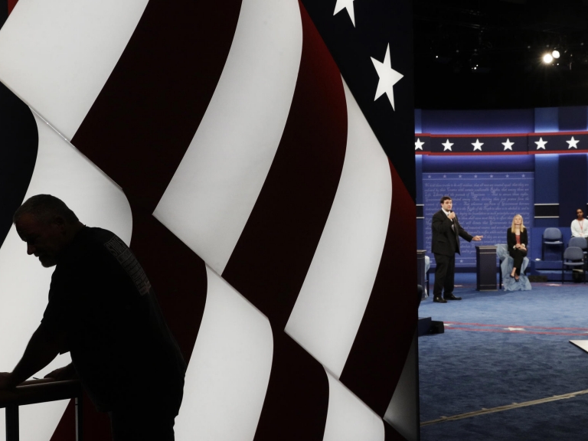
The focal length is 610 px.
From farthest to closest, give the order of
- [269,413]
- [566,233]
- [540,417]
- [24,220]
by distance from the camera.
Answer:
[566,233]
[540,417]
[269,413]
[24,220]

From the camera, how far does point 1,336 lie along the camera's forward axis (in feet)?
6.19

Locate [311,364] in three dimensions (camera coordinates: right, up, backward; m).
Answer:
(0.08, -0.63, -2.64)

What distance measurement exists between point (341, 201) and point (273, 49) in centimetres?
74

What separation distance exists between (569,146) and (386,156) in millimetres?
11686

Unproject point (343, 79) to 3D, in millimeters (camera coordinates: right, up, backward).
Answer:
(226, 651, -2814)

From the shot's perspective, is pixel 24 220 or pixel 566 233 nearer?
pixel 24 220

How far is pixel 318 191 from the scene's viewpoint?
2.65 m

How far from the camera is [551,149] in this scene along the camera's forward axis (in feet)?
43.9

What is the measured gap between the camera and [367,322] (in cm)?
290

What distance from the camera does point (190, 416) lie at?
86.8 inches

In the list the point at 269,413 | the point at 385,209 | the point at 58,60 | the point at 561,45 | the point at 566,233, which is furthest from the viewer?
the point at 566,233

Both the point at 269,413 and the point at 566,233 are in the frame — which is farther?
the point at 566,233

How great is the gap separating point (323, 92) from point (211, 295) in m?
1.02

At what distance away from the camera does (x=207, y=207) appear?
2.28m

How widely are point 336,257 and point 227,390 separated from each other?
0.78m

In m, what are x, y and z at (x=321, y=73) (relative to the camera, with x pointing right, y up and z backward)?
(0.12, 0.65, -2.67)

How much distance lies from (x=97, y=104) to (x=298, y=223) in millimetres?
967

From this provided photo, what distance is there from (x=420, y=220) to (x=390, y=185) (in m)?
10.6

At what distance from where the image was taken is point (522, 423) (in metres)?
3.47

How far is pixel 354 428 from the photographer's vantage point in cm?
280

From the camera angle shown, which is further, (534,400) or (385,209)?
(534,400)

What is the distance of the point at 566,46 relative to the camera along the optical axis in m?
10.8
